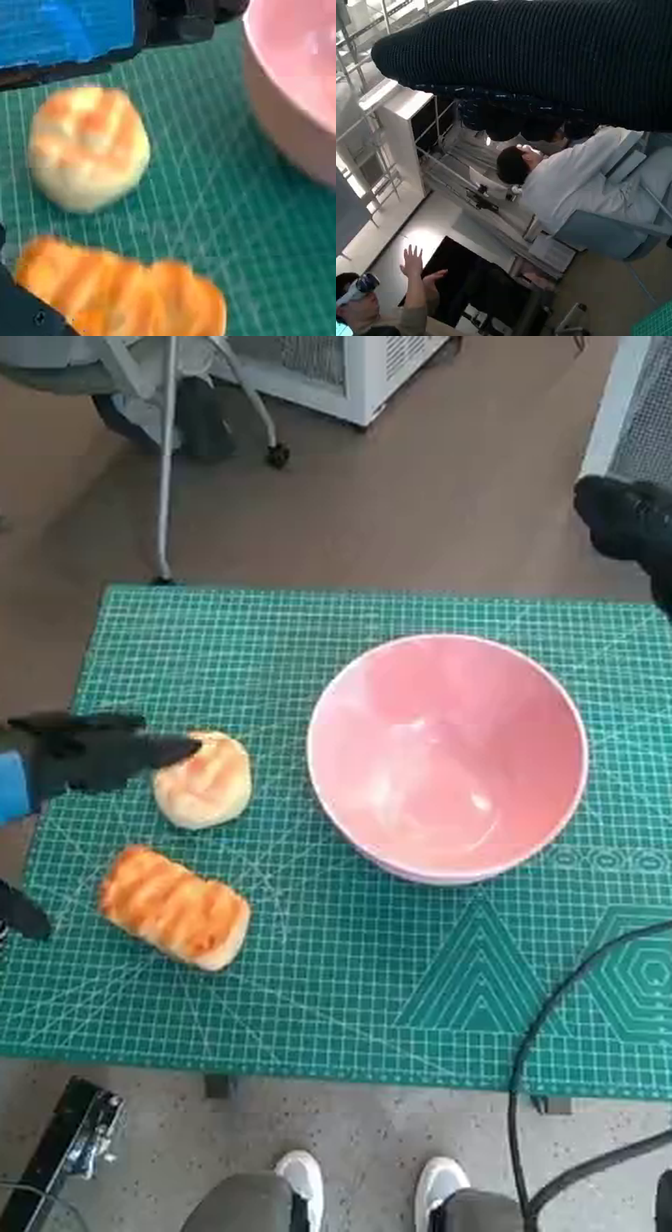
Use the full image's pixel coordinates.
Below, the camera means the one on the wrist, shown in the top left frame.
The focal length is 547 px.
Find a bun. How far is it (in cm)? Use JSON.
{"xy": [91, 146], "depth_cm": 32.3}
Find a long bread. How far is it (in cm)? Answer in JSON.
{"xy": [128, 310], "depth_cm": 26.3}
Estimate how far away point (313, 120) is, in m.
0.283
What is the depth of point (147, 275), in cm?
27.9
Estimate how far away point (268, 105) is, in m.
0.318
